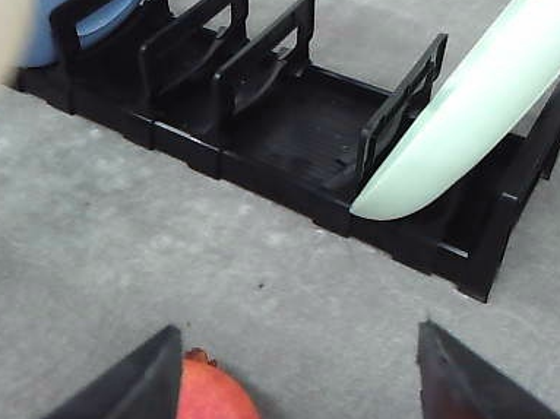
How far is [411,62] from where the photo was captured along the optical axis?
19.39 inches

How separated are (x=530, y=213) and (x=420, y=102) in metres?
0.093

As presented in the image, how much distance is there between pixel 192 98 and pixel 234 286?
0.148m

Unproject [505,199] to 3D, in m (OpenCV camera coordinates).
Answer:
(0.101, -0.005, 0.295)

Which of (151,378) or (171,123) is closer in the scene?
(151,378)

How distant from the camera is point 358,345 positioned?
1.093 ft

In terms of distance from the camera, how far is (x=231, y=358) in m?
0.331

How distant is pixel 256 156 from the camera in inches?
16.50

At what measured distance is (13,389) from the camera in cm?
32.3

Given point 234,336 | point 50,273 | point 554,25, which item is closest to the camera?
point 554,25

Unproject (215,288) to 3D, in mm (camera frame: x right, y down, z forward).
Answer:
(-35, 43, 359)

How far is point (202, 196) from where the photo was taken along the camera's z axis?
15.97 inches

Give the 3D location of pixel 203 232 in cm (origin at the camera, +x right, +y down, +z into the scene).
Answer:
(-4.4, 1.4, 38.6)

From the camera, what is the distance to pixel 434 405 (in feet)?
0.363

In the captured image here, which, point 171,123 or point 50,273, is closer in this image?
point 50,273

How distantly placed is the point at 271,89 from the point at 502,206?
199mm

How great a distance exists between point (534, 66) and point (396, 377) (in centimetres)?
16.1

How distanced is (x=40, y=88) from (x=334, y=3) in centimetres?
24.7

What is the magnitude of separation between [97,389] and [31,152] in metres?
0.368

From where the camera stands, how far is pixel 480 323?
33.9 centimetres

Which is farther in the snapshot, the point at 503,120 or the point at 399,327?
the point at 399,327

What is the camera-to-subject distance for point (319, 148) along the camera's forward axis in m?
0.424

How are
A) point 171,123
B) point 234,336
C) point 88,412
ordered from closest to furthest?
point 88,412 → point 234,336 → point 171,123
